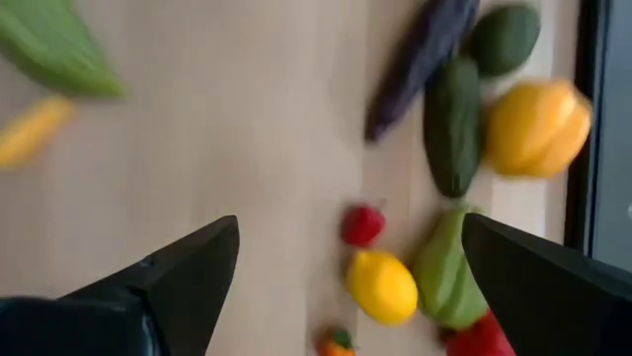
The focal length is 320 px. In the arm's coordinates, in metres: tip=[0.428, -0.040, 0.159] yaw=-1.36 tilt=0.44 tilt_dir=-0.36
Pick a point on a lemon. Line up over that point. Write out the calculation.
Lemon: at (380, 281)
Going straight down, the gripper lands at: (278, 202)
Error right in the picture ≈ 0.073 m
Error up in the picture ≈ -0.059 m
Picture right, in the arm's axes = (cos(yaw), sin(yaw)) = (cos(-1.36), sin(-1.36)) = (0.209, -0.978)
Picture up, in the arm's axes = (-sin(yaw), cos(yaw)) = (0.978, 0.209)
Move = error right * picture right + error up * picture up = 0.073 * (0.209, -0.978) + (-0.059) * (0.978, 0.209) = (-0.042, -0.084) m
Goal = tip + move = (0.428, -0.040) + (-0.042, -0.084) = (0.386, -0.124) m
Distance to move = sqrt((-0.042)^2 + (-0.084)^2) = 0.094 m
Already lined up (within 0.02 m)? 0.094 >= 0.02, so no
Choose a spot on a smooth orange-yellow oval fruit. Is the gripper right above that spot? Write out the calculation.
Smooth orange-yellow oval fruit: at (538, 125)
Going straight down, the gripper lands at: (278, 202)
Error right in the picture ≈ 0.200 m
Error up in the picture ≈ 0.064 m
Picture right, in the arm's axes = (cos(yaw), sin(yaw)) = (cos(-1.36), sin(-1.36)) = (0.209, -0.978)
Picture up, in the arm's axes = (-sin(yaw), cos(yaw)) = (0.978, 0.209)
Move = error right * picture right + error up * picture up = 0.200 * (0.209, -0.978) + 0.064 * (0.978, 0.209) = (0.104, -0.182) m
Goal = tip + move = (0.428, -0.040) + (0.104, -0.182) = (0.532, -0.222) m
Distance to move = sqrt(0.104^2 + (-0.182)^2) = 0.210 m
Lined up (within 0.02 m)? 0.210 >= 0.02, so no
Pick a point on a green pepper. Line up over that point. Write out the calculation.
Green pepper: at (452, 303)
Going straight down, the gripper lands at: (278, 202)
Error right in the picture ≈ 0.134 m
Error up in the picture ≈ -0.080 m
Picture right, in the arm's axes = (cos(yaw), sin(yaw)) = (cos(-1.36), sin(-1.36)) = (0.209, -0.978)
Picture up, in the arm's axes = (-sin(yaw), cos(yaw)) = (0.978, 0.209)
Move = error right * picture right + error up * picture up = 0.134 * (0.209, -0.978) + (-0.080) * (0.978, 0.209) = (-0.050, -0.148) m
Goal = tip + move = (0.428, -0.040) + (-0.050, -0.148) = (0.378, -0.188) m
Distance to move = sqrt((-0.050)^2 + (-0.148)^2) = 0.156 m
Already lined up (within 0.02 m)? 0.156 >= 0.02, so no
